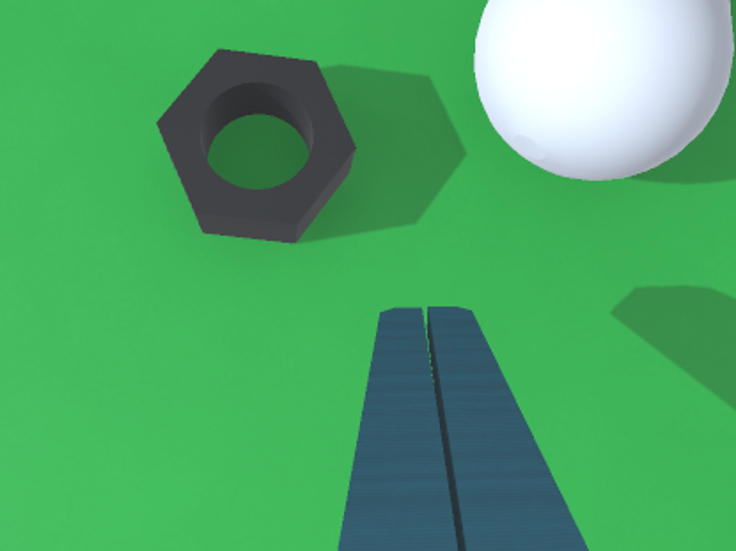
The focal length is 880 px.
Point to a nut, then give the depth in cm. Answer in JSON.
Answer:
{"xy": [258, 94], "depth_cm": 13.5}

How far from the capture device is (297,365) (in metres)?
0.137

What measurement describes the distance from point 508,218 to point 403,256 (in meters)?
0.019

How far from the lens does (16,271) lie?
0.135 metres

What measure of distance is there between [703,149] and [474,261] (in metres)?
0.045

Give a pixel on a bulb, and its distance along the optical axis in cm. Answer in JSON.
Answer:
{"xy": [612, 41], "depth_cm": 11.3}

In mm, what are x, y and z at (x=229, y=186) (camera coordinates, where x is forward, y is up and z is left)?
(127, 13, 20)

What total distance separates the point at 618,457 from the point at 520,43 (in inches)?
2.62

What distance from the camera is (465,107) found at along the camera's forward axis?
148mm

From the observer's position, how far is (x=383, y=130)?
0.477 ft

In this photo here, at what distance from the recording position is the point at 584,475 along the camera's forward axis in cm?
13.9

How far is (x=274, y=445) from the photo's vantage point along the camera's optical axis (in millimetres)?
135

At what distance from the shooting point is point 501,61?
122mm

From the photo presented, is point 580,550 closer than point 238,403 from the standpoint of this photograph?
Yes

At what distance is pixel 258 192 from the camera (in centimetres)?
12.7

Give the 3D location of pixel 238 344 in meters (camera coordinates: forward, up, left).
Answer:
(0.137, -0.011, 0.020)
